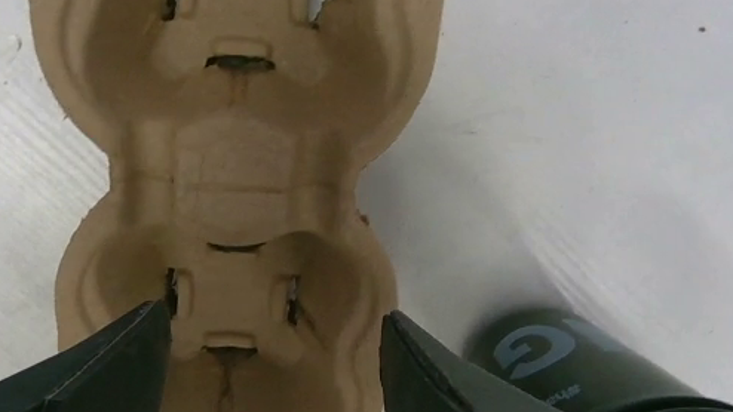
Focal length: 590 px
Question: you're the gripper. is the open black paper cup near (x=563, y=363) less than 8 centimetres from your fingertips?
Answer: no

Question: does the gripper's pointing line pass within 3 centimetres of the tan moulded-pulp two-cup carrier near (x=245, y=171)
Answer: yes

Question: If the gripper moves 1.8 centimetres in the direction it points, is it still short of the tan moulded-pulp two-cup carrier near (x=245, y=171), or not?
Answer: yes

